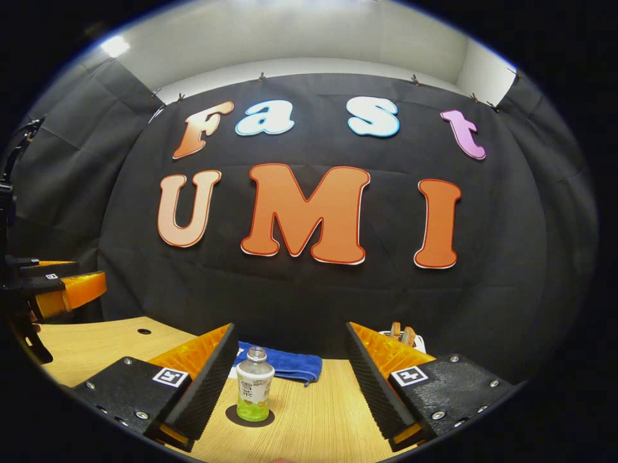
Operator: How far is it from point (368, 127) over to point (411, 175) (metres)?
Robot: 0.216 metres
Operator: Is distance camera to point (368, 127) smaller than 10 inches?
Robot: nope
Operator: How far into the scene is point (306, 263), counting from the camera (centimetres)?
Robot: 50.4 centimetres
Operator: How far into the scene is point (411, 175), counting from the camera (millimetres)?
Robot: 501 millimetres
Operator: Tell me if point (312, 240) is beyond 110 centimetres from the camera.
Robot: nope
